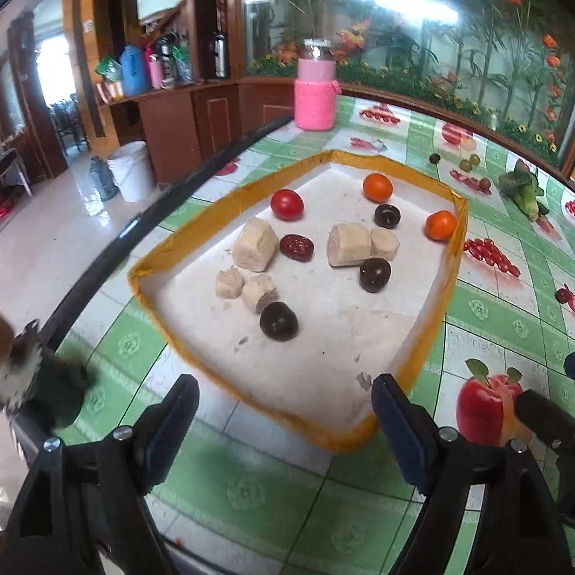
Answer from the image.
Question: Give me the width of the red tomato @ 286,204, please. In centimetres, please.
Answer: 3.1 cm

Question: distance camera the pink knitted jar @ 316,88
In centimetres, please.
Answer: 35.6 cm

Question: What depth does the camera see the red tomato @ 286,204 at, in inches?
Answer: 9.6 in

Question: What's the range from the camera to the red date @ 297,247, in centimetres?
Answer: 22.0 cm

